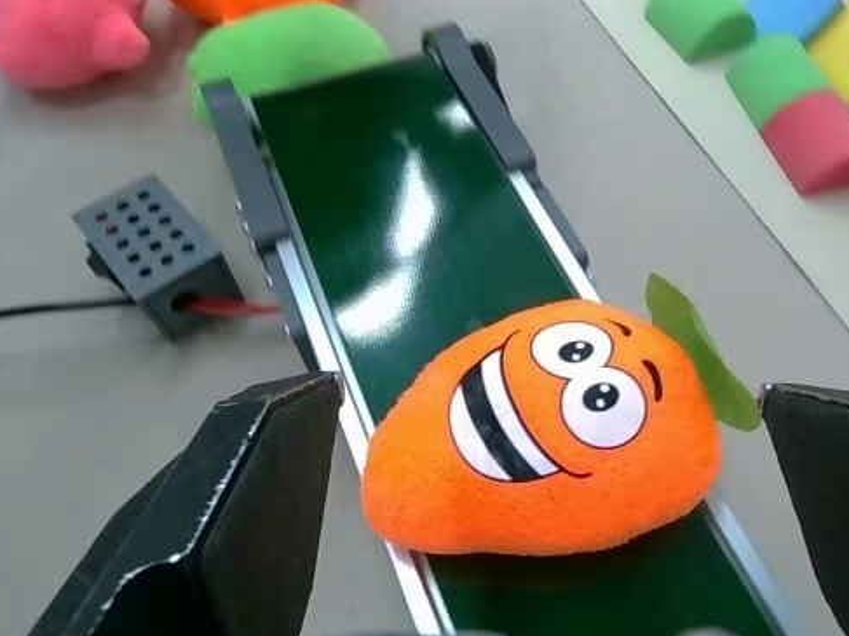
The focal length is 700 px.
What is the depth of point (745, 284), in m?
0.320
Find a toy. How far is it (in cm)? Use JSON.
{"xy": [548, 452], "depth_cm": 17.1}
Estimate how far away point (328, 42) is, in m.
0.333
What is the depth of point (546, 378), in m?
0.179
